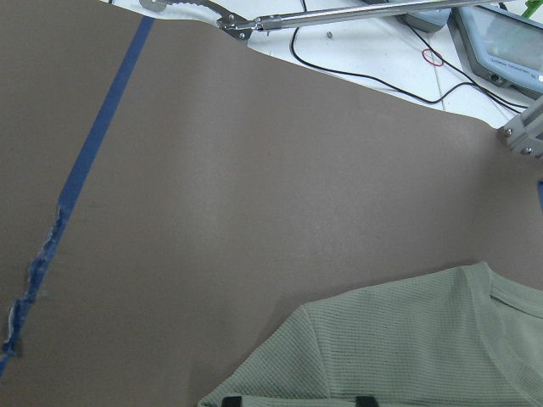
Question: Camera distance of pixel [279, 72]?
Answer: 359 mm

Question: Camera-to-pixel [242, 16] range?
Answer: 565 mm

Question: Give me the range from the camera to pixel [456, 142].
Answer: 388 mm

Question: What's the camera depth reading for pixel [243, 330]?
Answer: 231 mm

Question: Give the depth of pixel [241, 127] relative to the camera.
Answer: 311 mm

Question: Ranking pixel [365, 50] and pixel [107, 360] by distance from the camera, which comes out farther?
Answer: pixel [365, 50]

